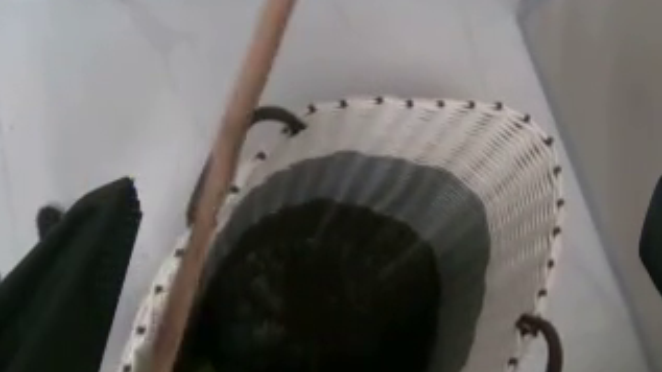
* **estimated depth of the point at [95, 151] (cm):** 106.6
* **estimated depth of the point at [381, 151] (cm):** 79.1
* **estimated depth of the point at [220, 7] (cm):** 117.8
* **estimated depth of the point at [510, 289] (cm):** 71.3
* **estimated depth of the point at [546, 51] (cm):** 123.0
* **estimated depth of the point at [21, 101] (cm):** 106.7
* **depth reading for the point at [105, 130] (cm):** 107.9
